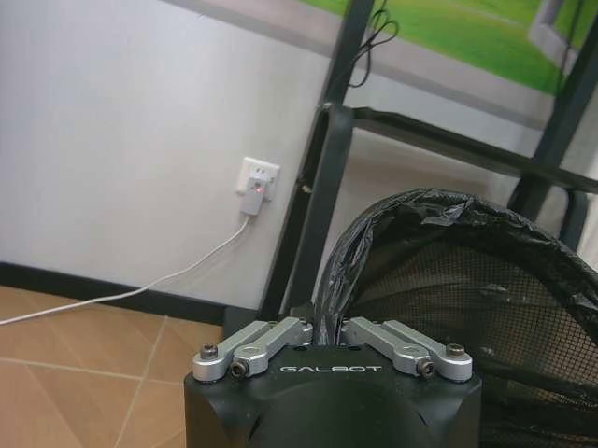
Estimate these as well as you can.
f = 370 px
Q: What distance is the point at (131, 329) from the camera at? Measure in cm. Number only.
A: 82.7
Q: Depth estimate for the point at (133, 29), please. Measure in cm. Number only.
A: 73.3
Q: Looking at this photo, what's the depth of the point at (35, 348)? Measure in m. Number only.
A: 0.689
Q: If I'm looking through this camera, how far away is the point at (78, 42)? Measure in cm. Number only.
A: 72.8
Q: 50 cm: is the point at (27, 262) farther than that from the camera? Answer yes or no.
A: yes
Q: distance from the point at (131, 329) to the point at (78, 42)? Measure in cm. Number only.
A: 61.1
